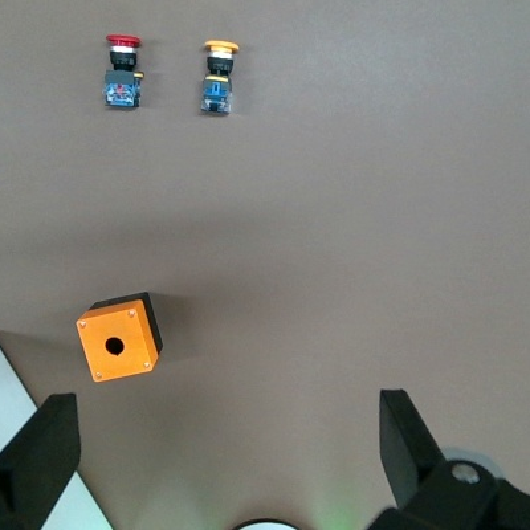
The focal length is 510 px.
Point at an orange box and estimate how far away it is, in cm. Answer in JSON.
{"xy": [119, 334], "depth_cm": 58.8}
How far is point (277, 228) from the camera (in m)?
0.63
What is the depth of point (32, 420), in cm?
13.1
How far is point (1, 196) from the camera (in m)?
0.62
